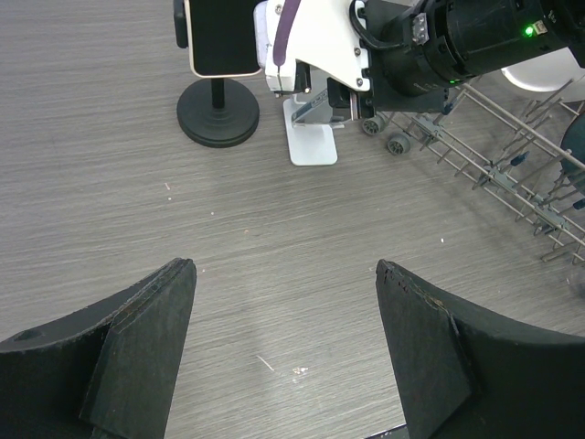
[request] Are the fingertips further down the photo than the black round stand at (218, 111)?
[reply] yes
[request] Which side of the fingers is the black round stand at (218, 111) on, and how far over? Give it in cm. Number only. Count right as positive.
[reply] -9.4
